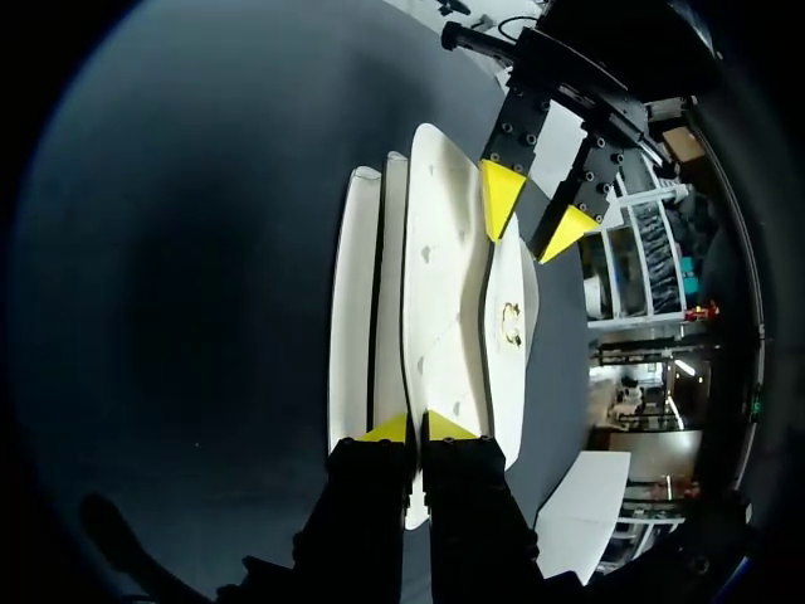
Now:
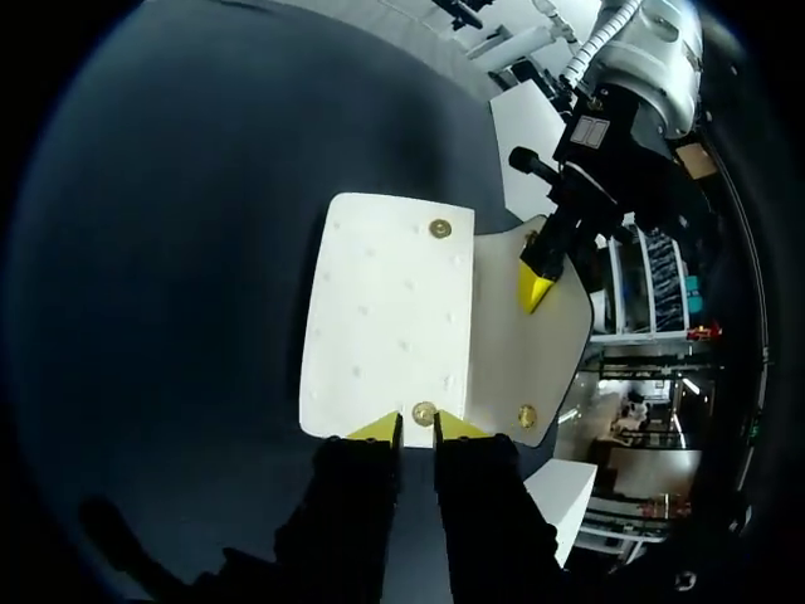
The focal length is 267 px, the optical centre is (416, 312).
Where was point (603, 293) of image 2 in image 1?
[596, 279]
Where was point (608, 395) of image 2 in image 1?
[601, 382]
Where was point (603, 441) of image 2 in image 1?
[601, 427]
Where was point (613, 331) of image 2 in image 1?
[610, 316]
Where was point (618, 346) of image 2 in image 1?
[613, 332]
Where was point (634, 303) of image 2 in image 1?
[626, 289]
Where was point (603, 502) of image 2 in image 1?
hidden
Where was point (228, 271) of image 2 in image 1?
[198, 218]
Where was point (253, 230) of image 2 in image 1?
[244, 159]
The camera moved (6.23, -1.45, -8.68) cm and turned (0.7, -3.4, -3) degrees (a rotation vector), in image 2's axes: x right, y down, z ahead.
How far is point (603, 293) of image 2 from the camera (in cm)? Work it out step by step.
Same point in image 1: (596, 279)
Lens distortion: too large to triangulate
Estimated depth ≈ 205.0 cm
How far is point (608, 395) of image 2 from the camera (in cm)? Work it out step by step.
Same point in image 1: (601, 382)
Lens distortion: too large to triangulate
Estimated depth ≈ 303.3 cm
